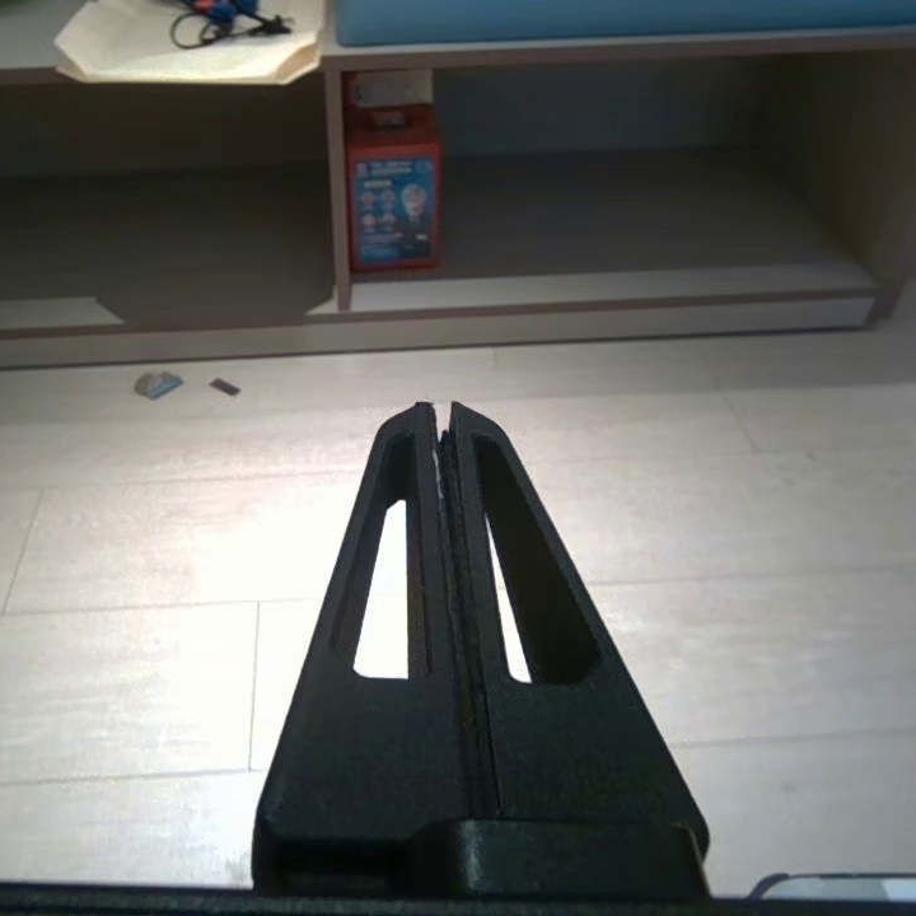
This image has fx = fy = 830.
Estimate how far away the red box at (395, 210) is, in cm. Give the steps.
True size ≈ 22.6 cm
Edges: (392, 108), (398, 269)
Size in the image = √((398 - 392)² + (269 - 108)²) = 161 px
Depth = focal length · true size / size in the image = 830 · 22.6 / 161 = 116.5 cm
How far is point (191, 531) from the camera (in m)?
0.988
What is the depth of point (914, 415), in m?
1.117
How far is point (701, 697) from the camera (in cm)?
82.1
